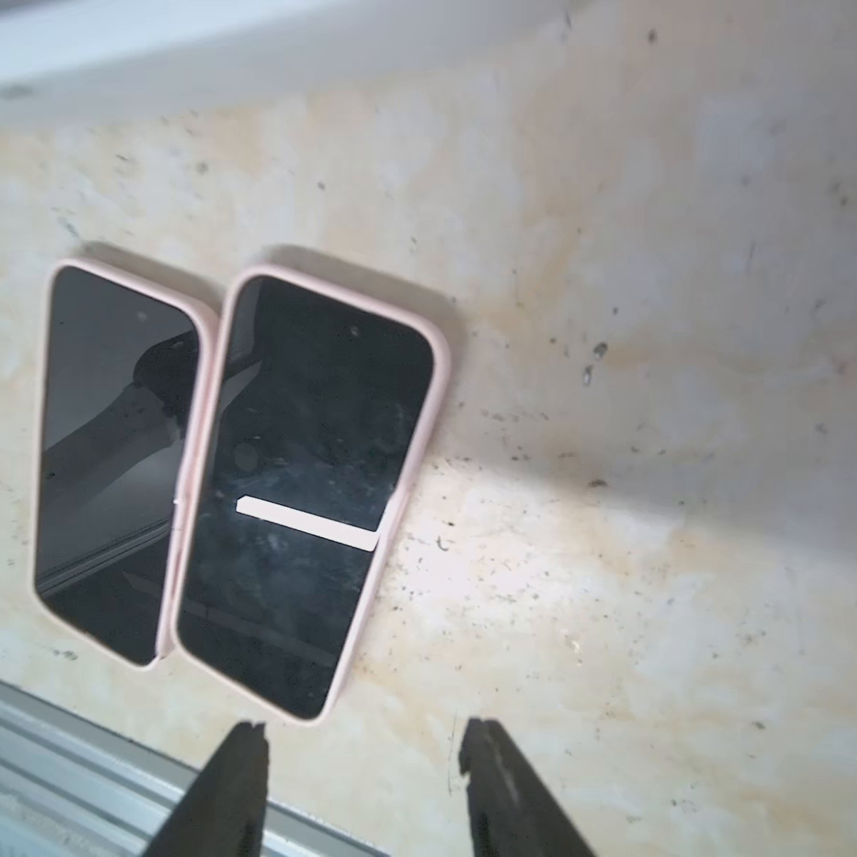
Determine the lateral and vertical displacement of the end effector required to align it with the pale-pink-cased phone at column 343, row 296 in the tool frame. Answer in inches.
left: 0.3, up: 2.5
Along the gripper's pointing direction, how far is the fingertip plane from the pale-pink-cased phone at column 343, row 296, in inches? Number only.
3.3
